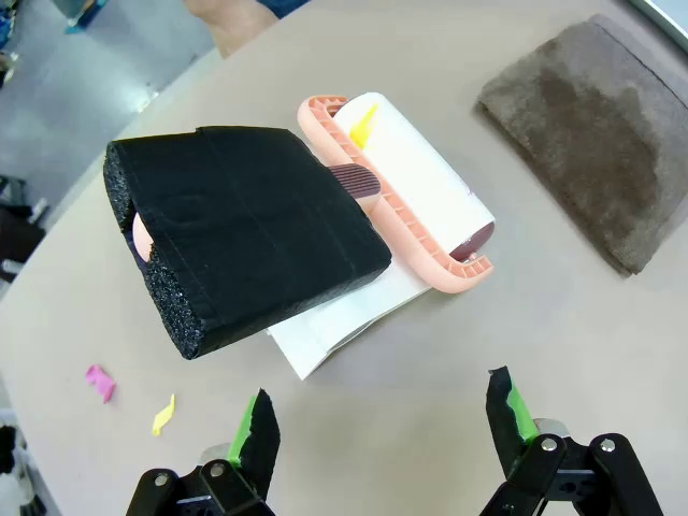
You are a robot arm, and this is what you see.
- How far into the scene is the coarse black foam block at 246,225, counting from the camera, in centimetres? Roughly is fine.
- About 12 centimetres
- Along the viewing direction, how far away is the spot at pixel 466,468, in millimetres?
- About 216 millimetres
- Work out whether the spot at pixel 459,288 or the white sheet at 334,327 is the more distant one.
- The spot at pixel 459,288
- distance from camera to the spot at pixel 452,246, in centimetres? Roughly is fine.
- About 18 centimetres
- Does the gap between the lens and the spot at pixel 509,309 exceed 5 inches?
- Yes
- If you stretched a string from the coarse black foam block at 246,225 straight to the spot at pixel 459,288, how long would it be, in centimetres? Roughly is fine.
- About 11 centimetres
